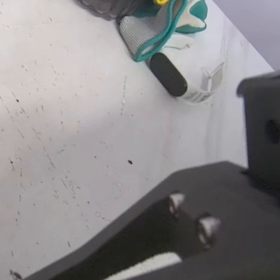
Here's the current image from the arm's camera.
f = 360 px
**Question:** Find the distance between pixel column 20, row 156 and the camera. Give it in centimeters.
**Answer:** 21.9 cm.

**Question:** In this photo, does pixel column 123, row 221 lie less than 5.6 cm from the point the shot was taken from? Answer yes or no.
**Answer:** No.

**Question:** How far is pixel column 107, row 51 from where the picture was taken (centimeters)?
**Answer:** 36.4 cm.

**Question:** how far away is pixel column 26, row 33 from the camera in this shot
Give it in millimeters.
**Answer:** 297 mm.

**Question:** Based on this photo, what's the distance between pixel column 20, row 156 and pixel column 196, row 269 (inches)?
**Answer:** 6.4 in.

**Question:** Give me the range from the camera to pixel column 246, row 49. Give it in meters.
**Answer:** 0.613 m.

